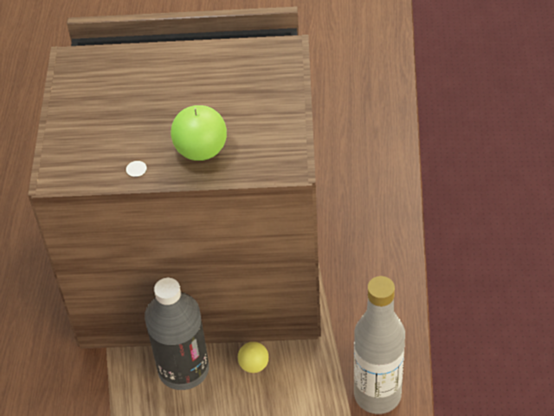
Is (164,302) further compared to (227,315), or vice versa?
(227,315)

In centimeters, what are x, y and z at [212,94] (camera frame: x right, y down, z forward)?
(-7.8, -13.7, 141.0)

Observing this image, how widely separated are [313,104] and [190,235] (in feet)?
1.691

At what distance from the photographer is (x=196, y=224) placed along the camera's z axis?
136.0 centimetres

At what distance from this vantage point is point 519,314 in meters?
2.405

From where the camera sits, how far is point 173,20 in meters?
1.519

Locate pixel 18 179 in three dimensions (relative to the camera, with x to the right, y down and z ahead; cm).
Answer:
(-38.7, -4.2, 175.6)

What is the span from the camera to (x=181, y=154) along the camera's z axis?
1350mm

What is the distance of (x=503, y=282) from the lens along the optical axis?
245.8 centimetres

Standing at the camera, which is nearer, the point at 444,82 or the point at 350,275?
the point at 350,275

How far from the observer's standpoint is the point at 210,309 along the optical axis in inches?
58.82

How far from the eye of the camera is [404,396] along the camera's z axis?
58.61 inches

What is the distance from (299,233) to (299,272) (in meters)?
0.077

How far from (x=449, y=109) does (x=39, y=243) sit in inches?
53.78

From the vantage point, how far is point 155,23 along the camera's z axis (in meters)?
1.523

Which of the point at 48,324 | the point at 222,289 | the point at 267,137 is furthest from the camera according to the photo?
the point at 48,324

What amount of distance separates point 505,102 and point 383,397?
4.879ft
